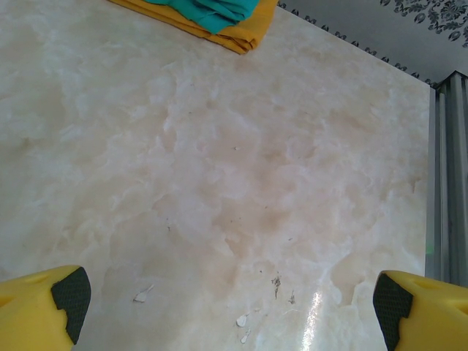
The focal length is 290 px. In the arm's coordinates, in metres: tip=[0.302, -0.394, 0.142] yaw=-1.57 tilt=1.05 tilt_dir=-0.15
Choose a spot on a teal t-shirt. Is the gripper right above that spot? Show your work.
Teal t-shirt: pixel (212, 11)
Going straight down, the gripper lands at: (184, 324)
Error right in the image: about -0.004 m
Error up in the image: about 0.304 m
Image right, in the arm's axes = (cos(yaw), sin(yaw)) = (cos(-1.57), sin(-1.57)) = (0.001, -1.000)
Image up, in the arm's axes = (-sin(yaw), cos(yaw)) = (1.000, 0.001)
Move = error right * image right + error up * image up = -0.004 * (0.001, -1.000) + 0.304 * (1.000, 0.001) = (0.304, 0.004) m
Goal = tip + move = (0.302, -0.394) + (0.304, 0.004) = (0.606, -0.390) m
Length of the move = sqrt(0.304^2 + 0.004^2) = 0.304 m
Lined up (within 0.02 m)? 0.304 >= 0.02, so no
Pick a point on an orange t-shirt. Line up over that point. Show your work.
Orange t-shirt: pixel (241, 33)
Going straight down, the gripper lands at: (184, 324)
Error right in the image: about 0.034 m
Error up in the image: about 0.299 m
Image right, in the arm's axes = (cos(yaw), sin(yaw)) = (cos(-1.57), sin(-1.57)) = (0.001, -1.000)
Image up, in the arm's axes = (-sin(yaw), cos(yaw)) = (1.000, 0.001)
Move = error right * image right + error up * image up = 0.034 * (0.001, -1.000) + 0.299 * (1.000, 0.001) = (0.299, -0.034) m
Goal = tip + move = (0.302, -0.394) + (0.299, -0.034) = (0.601, -0.428) m
Length of the move = sqrt(0.299^2 + (-0.034)^2) = 0.301 m
Lined up before the move (within 0.02 m)? 0.301 >= 0.02, so no
